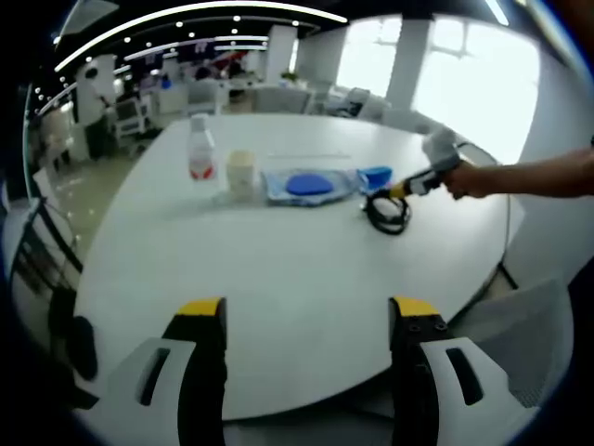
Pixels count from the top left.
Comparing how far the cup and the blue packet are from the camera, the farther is the blue packet.
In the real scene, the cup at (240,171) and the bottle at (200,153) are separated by 8.2 cm, point to point.
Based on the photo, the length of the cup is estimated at 9.7 cm.
